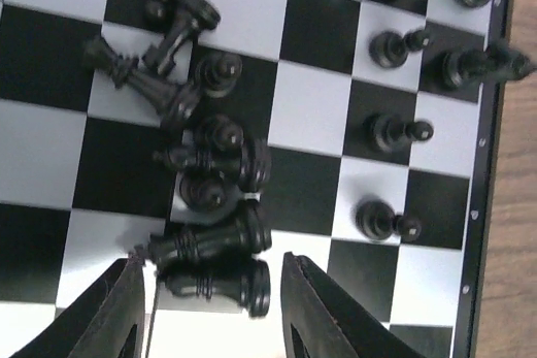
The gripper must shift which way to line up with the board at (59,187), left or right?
Easy: left.
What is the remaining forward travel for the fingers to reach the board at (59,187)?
4.1 centimetres more.
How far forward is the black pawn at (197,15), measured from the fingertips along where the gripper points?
Approximately 6.1 centimetres.
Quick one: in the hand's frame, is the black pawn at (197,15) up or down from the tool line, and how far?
Shift 5.1 centimetres up.
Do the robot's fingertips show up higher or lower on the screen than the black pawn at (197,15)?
The robot's fingertips are lower in the photo.
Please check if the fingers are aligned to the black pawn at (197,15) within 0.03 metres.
Nope
